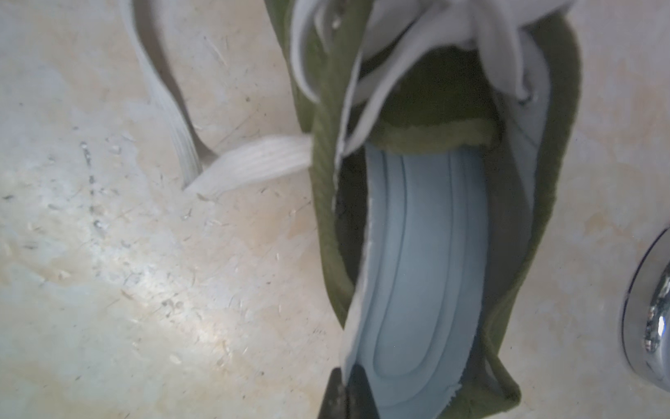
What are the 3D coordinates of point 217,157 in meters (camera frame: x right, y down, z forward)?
(-0.056, -0.023, 0.136)

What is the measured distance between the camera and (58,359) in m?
0.139

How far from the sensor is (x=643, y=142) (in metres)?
0.182

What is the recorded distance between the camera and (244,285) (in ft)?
0.488

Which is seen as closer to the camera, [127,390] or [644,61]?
[127,390]

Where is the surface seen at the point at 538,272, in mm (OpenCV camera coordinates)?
(142, 41, 184)

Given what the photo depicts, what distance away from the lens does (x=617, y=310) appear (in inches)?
8.04

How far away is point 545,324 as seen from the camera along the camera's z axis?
7.57 inches

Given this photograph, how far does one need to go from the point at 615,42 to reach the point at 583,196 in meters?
0.091

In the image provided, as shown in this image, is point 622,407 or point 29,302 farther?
point 622,407

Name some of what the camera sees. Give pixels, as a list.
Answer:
- insole (420, 272)

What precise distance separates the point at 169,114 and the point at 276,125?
4.7cm

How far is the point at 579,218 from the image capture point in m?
0.183

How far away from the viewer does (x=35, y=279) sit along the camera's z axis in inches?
5.19

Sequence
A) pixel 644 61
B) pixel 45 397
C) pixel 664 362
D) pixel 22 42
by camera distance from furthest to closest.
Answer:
pixel 664 362, pixel 644 61, pixel 45 397, pixel 22 42

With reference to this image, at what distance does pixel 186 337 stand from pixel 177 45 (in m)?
0.131

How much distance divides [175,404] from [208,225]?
94 millimetres

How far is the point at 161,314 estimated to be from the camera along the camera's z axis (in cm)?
14.4
